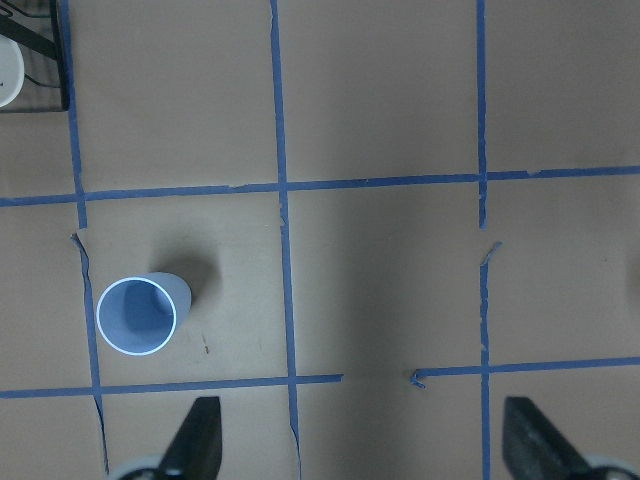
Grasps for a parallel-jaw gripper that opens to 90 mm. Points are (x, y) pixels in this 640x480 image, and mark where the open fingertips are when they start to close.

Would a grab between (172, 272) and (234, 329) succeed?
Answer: No

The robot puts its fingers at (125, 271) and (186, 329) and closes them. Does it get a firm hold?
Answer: Yes

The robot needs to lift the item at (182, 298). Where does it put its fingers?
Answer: [[120, 275], [169, 345]]

